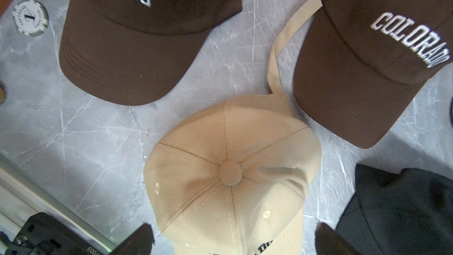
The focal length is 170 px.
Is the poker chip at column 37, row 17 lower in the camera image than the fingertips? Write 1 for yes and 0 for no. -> 0
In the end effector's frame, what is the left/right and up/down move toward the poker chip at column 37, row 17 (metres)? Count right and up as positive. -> -0.244, 0.118
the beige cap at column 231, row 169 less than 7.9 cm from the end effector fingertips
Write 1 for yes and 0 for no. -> 1
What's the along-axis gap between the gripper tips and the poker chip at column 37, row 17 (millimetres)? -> 185
